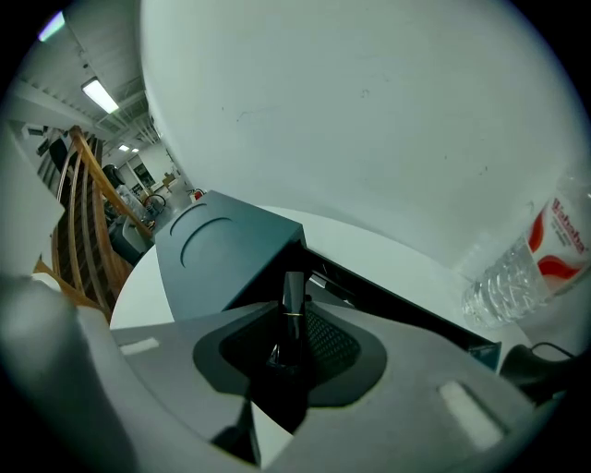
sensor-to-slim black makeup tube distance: 11.5 cm.
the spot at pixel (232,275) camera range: 11.8 cm.
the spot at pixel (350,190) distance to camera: 18.1 cm.
